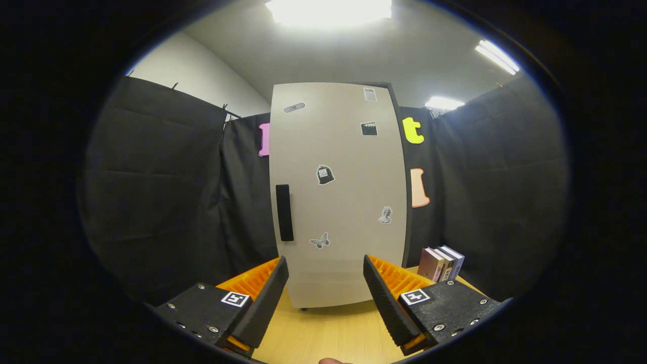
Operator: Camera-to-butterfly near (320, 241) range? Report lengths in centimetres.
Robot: 31
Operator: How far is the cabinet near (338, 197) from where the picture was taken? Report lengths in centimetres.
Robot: 32
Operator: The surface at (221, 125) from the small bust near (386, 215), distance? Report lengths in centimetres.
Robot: 140
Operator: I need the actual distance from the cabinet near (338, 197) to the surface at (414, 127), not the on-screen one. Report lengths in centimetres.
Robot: 117
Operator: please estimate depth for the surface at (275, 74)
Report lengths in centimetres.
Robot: 171
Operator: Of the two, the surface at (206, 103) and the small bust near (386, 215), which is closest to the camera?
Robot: small bust near (386, 215)
